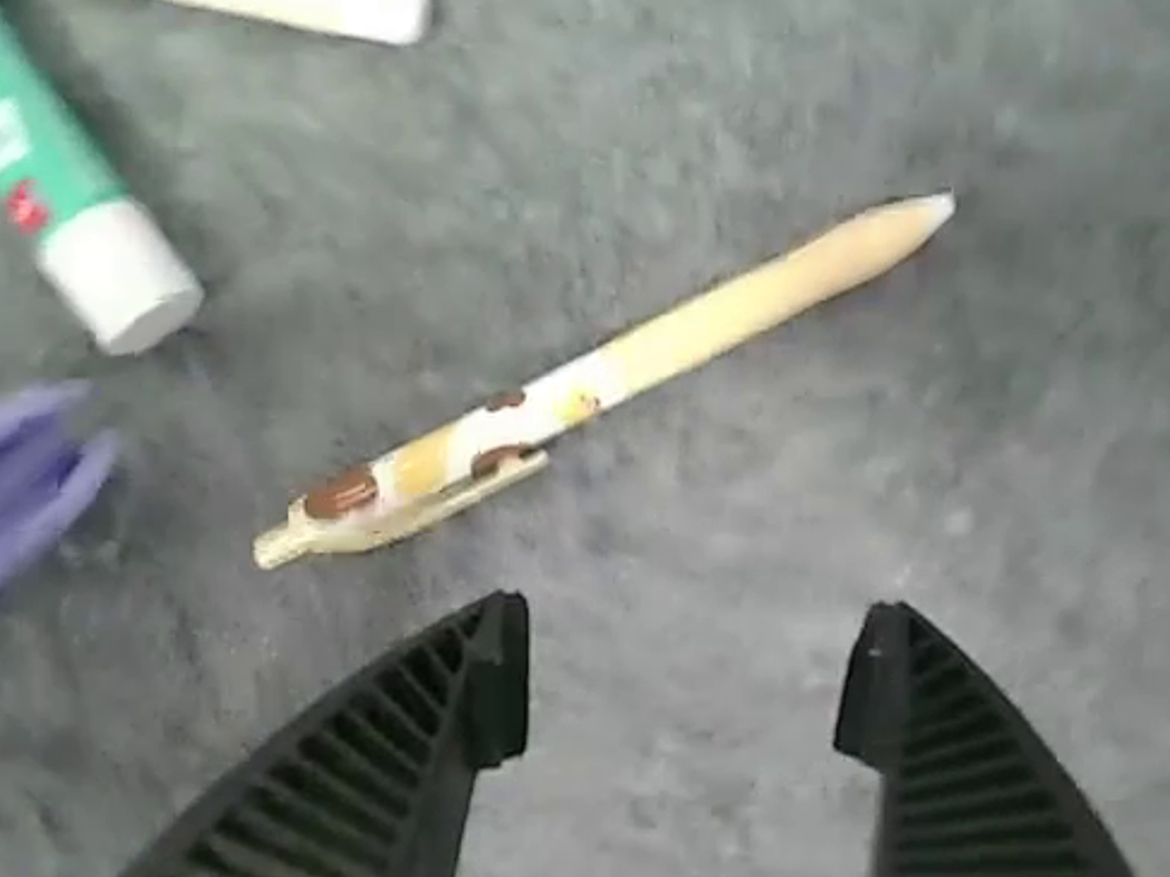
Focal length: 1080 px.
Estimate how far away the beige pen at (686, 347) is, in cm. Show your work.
Real size ≈ 14.6 cm
Edges: (259, 563), (952, 214)
Size in the image = √((952 - 259)² + (563 - 214)²) = 776 px
Distance from the camera = focal length · real size / size in the image = 1080 · 14.6 / 776 = 20.3 cm
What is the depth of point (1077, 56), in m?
0.194
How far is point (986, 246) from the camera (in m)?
0.196
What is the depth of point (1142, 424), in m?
0.196
